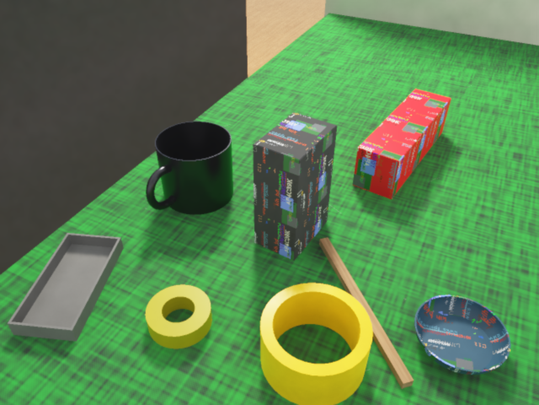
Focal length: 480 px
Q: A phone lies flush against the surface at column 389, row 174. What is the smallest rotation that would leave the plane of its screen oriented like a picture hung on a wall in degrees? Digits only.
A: 0
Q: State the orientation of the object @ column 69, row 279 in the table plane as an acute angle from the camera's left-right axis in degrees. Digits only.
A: 83
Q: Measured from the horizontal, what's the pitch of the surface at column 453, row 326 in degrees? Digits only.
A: 0
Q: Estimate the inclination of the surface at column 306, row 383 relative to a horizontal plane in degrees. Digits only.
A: 90
